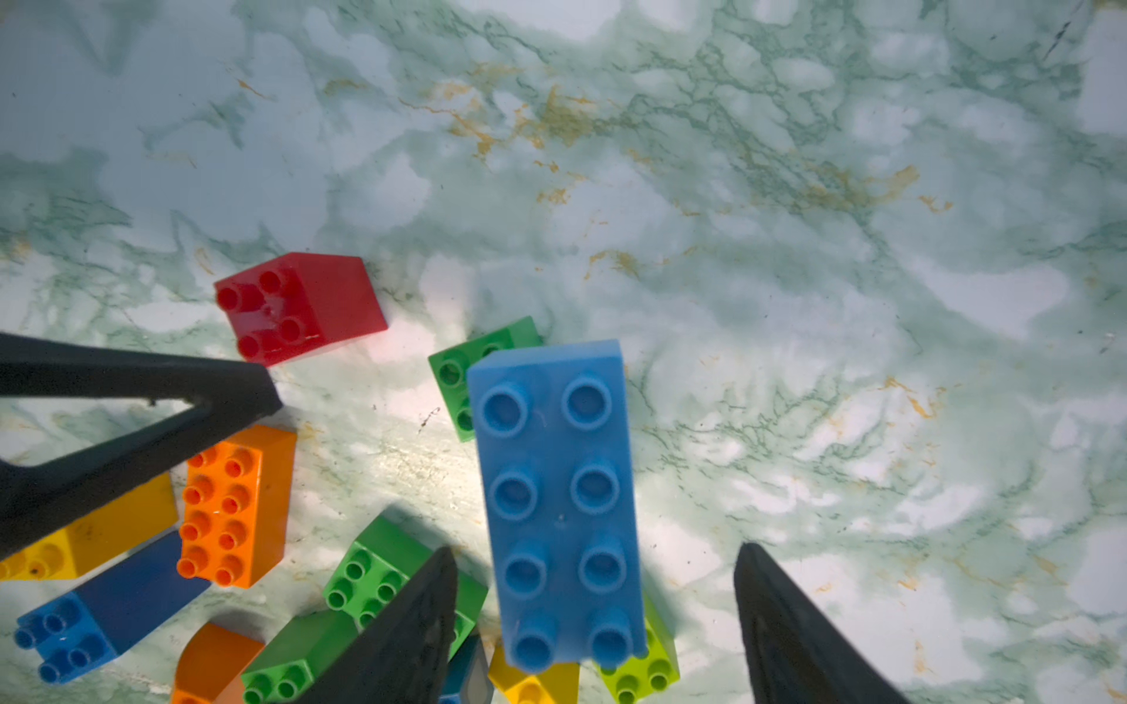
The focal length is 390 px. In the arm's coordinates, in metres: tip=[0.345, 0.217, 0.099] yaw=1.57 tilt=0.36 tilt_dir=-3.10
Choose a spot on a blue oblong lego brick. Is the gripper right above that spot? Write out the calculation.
Blue oblong lego brick: at (555, 500)
Going straight down, the gripper lands at: (587, 568)
Gap right in the image ~ -0.007 m
Gap up in the image ~ 0.023 m
Image right, in the arm's axes = (cos(yaw), sin(yaw)) = (cos(1.57), sin(1.57)) = (0.001, 1.000)
Image up, in the arm's axes = (-sin(yaw), cos(yaw)) = (-1.000, 0.001)
Move = gap right * image right + gap up * image up = -0.007 * (0.001, 1.000) + 0.023 * (-1.000, 0.001) = (-0.023, -0.007) m
Goal = tip + move = (0.345, 0.217) + (-0.023, -0.007) = (0.322, 0.210) m
Length of the move = sqrt((-0.023)**2 + (-0.007)**2) = 0.024 m
Lined up (within 0.02 m)? 0.024 >= 0.02, so no
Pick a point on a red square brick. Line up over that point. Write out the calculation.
Red square brick: at (293, 305)
Going straight down, the gripper lands at: (587, 568)
Gap right in the image ~ -0.105 m
Gap up in the image ~ 0.058 m
Image right, in the arm's axes = (cos(yaw), sin(yaw)) = (cos(1.57), sin(1.57)) = (0.001, 1.000)
Image up, in the arm's axes = (-sin(yaw), cos(yaw)) = (-1.000, 0.001)
Move = gap right * image right + gap up * image up = -0.105 * (0.001, 1.000) + 0.058 * (-1.000, 0.001) = (-0.058, -0.105) m
Goal = tip + move = (0.345, 0.217) + (-0.058, -0.105) = (0.287, 0.112) m
Length of the move = sqrt((-0.058)**2 + (-0.105)**2) = 0.120 m
Lined up already (within 0.02 m)? 0.120 >= 0.02, so no
